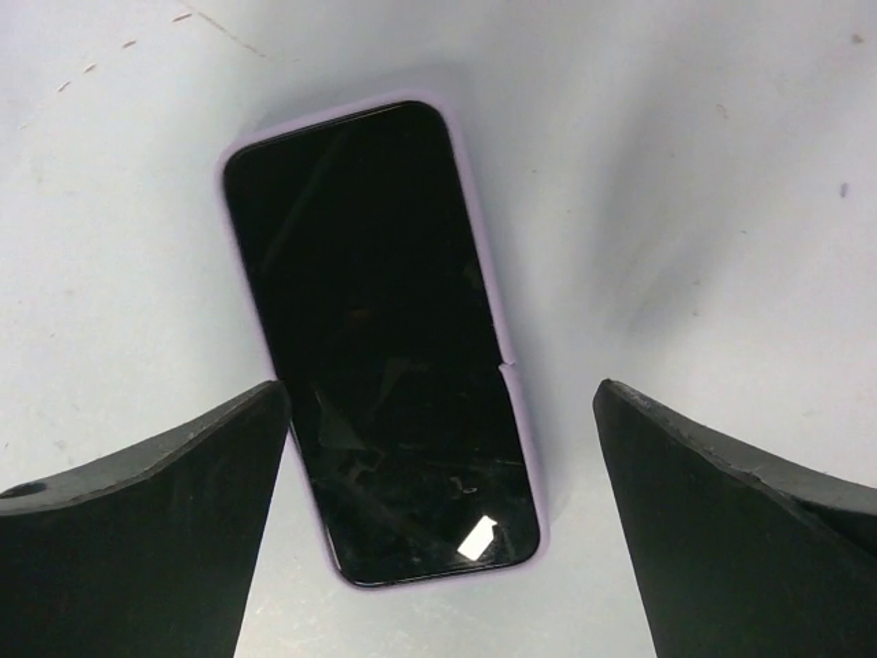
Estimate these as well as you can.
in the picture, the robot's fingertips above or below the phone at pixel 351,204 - below
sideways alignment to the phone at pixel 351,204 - left 2.7 centimetres
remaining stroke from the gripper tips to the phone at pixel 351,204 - 5.1 centimetres
